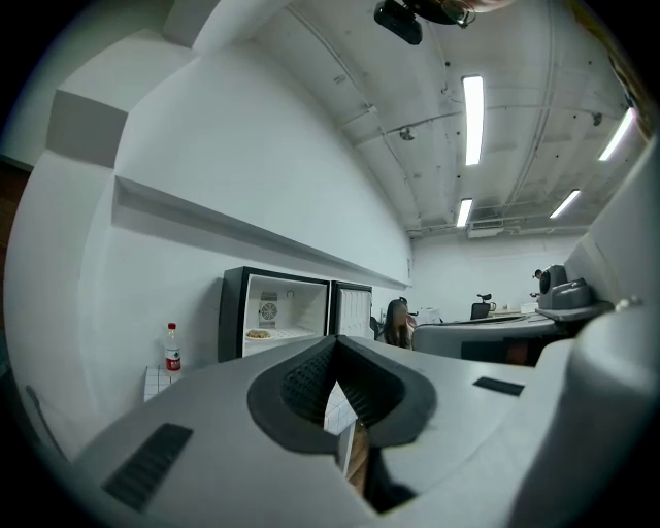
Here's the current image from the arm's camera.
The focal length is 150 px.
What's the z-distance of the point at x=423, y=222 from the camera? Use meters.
3.746

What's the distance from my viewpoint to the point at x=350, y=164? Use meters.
1.595

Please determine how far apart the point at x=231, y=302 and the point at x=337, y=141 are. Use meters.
1.766

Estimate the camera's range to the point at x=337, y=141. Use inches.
56.1

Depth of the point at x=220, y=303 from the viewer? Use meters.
0.649

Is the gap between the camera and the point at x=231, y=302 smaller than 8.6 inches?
No.

